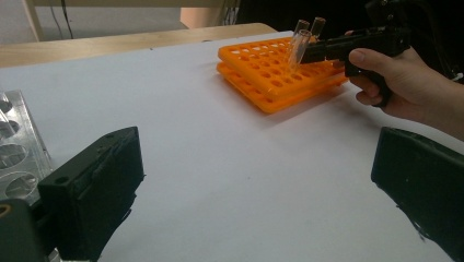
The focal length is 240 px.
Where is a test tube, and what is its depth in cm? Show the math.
Position in the image: (299, 45)
Endpoints: (287, 70), (305, 29)
Apparent size = √((305 - 287)² + (70 - 29)²) = 45 px
Physical size ≈ 5.3 cm
Depth = focal length · physical size / apparent size = 240 · 5.3 / 45 = 28.3 cm
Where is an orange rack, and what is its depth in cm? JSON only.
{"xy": [252, 67], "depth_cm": 33.8}
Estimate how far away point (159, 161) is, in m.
0.241
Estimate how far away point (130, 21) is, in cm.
203.1
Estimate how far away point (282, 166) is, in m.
0.274
